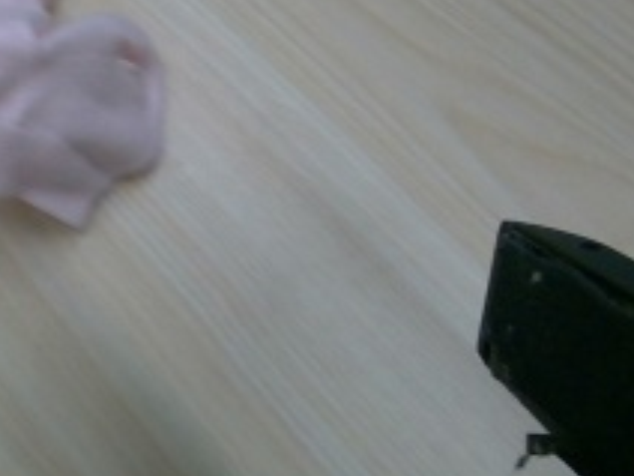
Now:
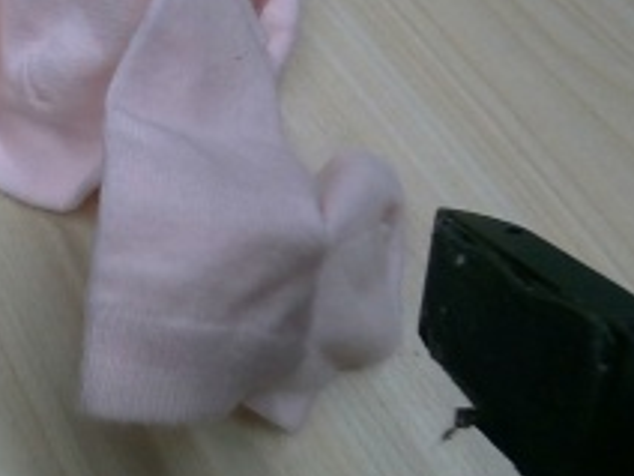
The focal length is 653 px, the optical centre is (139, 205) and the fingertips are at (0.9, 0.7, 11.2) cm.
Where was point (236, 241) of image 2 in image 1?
out of view
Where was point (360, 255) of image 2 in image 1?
[87, 70]
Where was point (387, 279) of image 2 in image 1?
[146, 109]
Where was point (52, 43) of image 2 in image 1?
out of view
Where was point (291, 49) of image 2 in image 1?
out of view
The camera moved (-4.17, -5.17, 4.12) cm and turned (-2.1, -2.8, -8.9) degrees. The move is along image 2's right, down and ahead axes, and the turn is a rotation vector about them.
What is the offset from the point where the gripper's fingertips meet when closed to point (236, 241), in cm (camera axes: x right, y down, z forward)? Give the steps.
Match in image 1: out of view, so can't triangulate
Depth by eye: about 10.7 cm
Right of the camera = (x - centre x) * depth / focal length = (236 - 139) * 10.7 / 653 = 1.6 cm
Down from the camera = (y - centre y) * depth / focal length = (241 - 205) * 10.7 / 653 = 0.6 cm
From the fingertips = (right, down, depth) - fingertips = (1.6, 0.6, 10.7) - (0.9, 0.7, 11.2) = (0.7, -0.1, -0.5) cm
Between the fingers? yes
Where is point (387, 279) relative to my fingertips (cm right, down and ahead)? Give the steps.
Match in image 1: (146, 109)
Lens distortion: small
Corrected for the turn = (146, 109) rotated by (2.1, 2.8, 8.9) degrees = (195, 89)
Disparity in x = 195 - 387 = -192 px
Pixels from centre = 195 - 139 = 56 px
Depth = (focal length * move right - pixels from centre * move ahead) / disparity = (653 * (-4.17) - 56 * 4.12) / (-192) = (-2723.01 - 230.72) / (-192) = -2953.73 / (-192) = 15.4 cm
Right of the camera = (x - centre x) * depth / focal length = (387 - 139) * 15.4 / 653 = 5.8 cm
Down from the camera = (y - centre y) * depth / focal length = (279 - 205) * 15.4 / 653 = 1.7 cm
From the fingertips = (right, down, depth) - fingertips = (5.8, 1.7, 15.4) - (0.9, 0.7, 11.2) = (4.9, 1.0, 4.2) cm
Between the fingers? no
